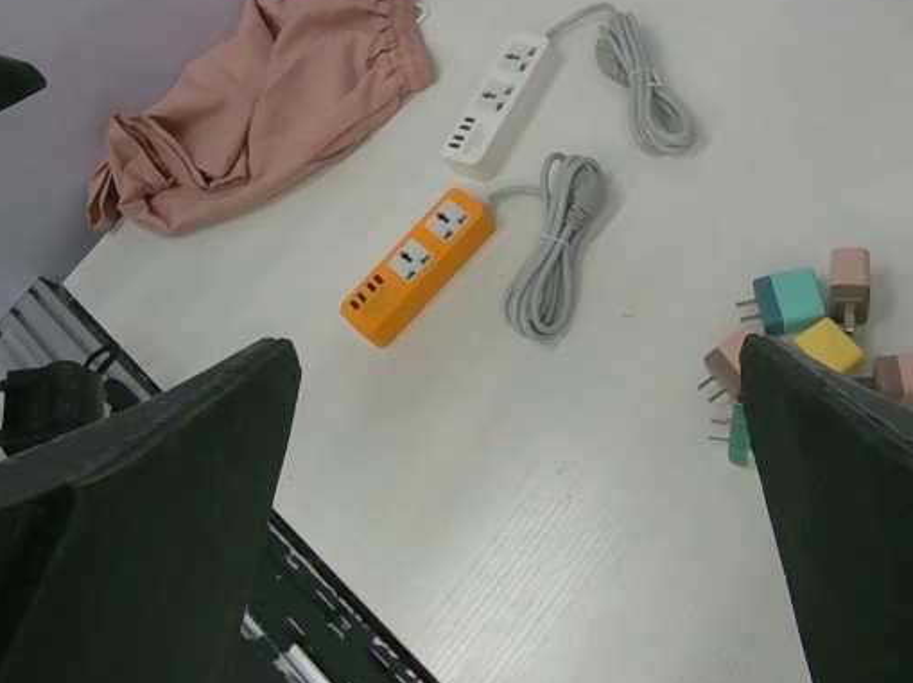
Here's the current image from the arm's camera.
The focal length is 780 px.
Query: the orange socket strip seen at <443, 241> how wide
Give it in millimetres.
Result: Probably around 54 millimetres.
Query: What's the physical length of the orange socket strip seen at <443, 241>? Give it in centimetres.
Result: It comes to about 15.9 centimetres.
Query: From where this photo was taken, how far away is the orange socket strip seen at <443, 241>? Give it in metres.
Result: Somewhere near 0.700 metres.
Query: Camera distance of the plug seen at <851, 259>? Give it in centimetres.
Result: Approximately 55.8 centimetres.
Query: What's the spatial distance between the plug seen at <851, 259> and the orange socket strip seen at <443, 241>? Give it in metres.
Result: Somewhere around 0.339 metres.
